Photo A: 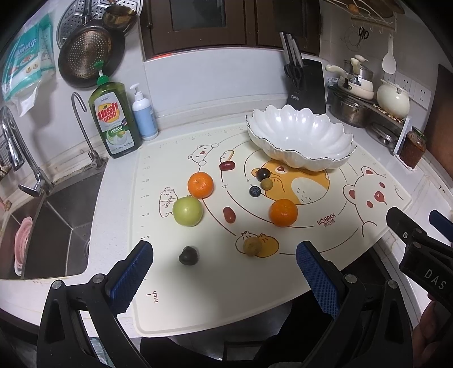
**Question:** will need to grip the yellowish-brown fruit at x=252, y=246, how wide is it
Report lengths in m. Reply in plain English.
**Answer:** Roughly 0.028 m.

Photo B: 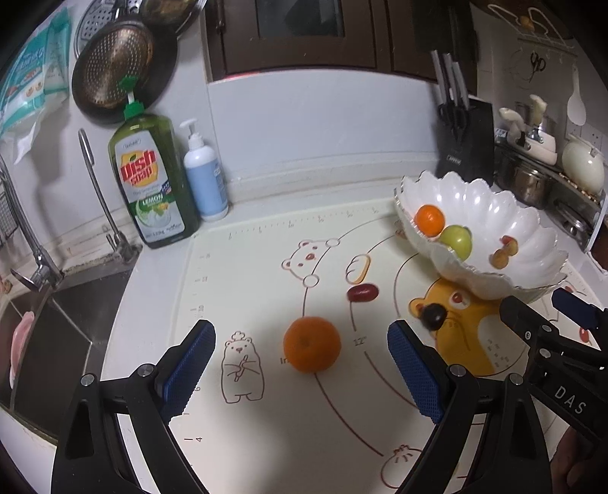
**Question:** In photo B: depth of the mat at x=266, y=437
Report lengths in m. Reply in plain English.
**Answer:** 0.144 m from the camera.

